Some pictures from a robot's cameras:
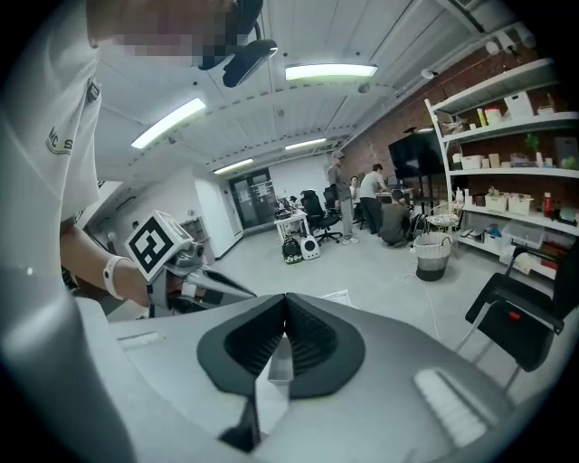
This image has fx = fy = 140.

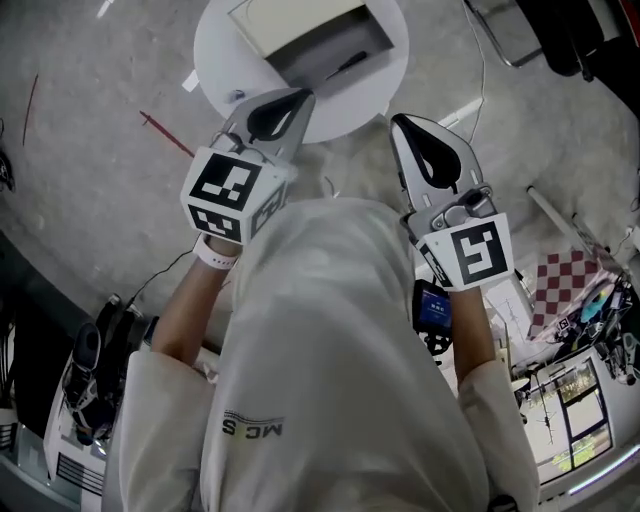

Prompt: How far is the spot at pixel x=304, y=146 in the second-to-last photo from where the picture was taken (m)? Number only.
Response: 4.06

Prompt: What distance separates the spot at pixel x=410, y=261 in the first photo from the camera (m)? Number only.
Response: 1.37

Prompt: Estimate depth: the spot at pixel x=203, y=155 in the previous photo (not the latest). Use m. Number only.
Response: 3.07

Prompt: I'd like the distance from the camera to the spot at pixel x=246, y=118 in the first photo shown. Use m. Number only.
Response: 2.22

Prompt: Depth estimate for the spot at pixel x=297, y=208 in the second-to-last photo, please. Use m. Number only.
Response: 3.40

